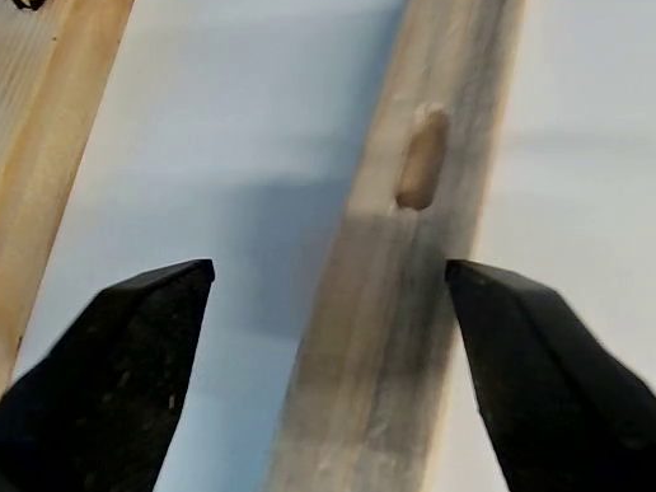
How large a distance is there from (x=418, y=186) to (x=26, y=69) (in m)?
0.20

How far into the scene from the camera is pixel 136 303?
0.07m

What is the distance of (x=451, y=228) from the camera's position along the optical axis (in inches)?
4.26

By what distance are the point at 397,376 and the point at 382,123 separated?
79 mm

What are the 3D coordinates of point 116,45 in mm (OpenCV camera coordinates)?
(-113, -107, 211)

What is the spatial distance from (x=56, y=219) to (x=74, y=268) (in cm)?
2.8

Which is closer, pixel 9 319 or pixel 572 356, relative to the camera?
pixel 572 356

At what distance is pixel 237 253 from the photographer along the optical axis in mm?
152

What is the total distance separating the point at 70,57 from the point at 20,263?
0.332ft

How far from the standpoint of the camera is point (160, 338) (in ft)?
0.25

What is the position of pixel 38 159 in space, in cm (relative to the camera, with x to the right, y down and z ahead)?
(-13.0, -3.9, 17.9)

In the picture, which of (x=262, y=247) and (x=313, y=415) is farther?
(x=262, y=247)

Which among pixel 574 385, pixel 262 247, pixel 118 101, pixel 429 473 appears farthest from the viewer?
pixel 118 101

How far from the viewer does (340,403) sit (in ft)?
0.32

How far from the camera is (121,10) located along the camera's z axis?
0.21 metres

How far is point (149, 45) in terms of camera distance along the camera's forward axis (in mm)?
209

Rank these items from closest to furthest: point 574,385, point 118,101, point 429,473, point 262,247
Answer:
point 574,385 < point 429,473 < point 262,247 < point 118,101

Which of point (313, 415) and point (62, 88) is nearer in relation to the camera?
point (313, 415)

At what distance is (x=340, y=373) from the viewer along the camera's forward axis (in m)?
0.10

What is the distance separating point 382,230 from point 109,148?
0.499ft

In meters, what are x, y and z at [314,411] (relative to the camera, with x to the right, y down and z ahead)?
(-0.003, 0.042, 0.098)

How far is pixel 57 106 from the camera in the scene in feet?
0.61
